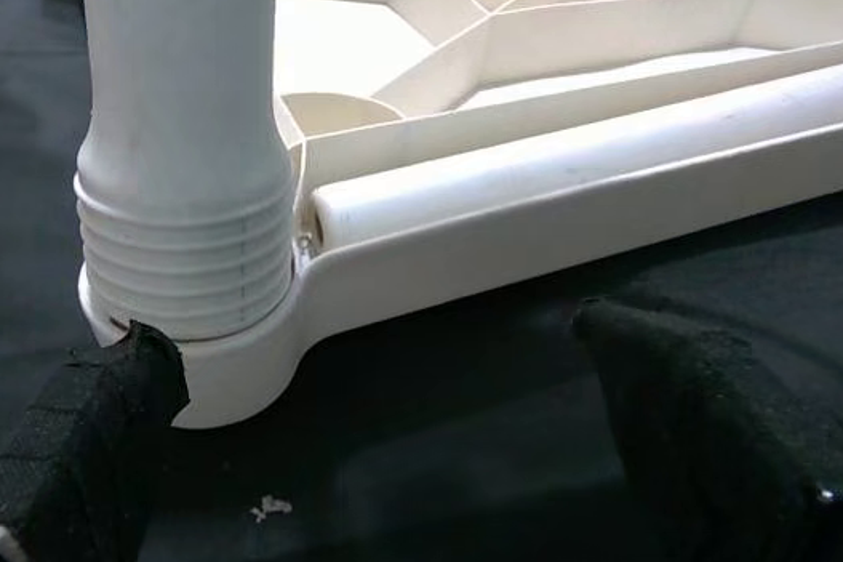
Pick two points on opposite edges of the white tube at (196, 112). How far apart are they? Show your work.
Real size ~ 3.4 cm
Edge pixels: (93, 112), (271, 112)
Apparent size = 271 - 93 = 178 px
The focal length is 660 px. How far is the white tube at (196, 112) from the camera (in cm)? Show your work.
Distance = focal length * real size / apparent size = 660 * 3.4 / 178 = 12.6 cm
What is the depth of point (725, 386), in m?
0.071
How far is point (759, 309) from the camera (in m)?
0.214
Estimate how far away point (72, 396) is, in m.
0.076
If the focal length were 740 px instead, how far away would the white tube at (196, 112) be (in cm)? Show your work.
Distance = focal length * real size / apparent size = 740 * 3.4 / 178 = 14.1 cm
